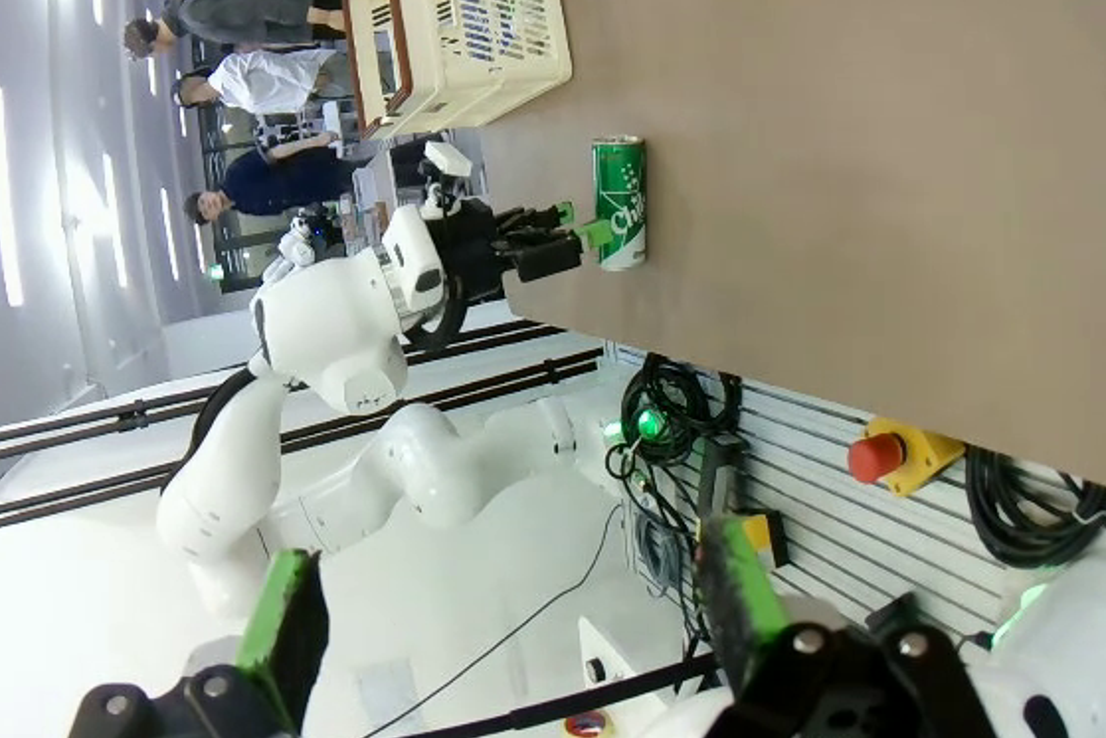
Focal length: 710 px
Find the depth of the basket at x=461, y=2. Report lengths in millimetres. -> Somewhere near 740 mm.
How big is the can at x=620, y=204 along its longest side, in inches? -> About 5.4 in.
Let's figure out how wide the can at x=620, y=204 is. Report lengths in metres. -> roughly 0.051 m
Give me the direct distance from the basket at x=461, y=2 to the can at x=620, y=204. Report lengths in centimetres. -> About 29.9 cm.
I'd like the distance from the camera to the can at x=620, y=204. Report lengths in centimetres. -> Depth: 70.9 cm.
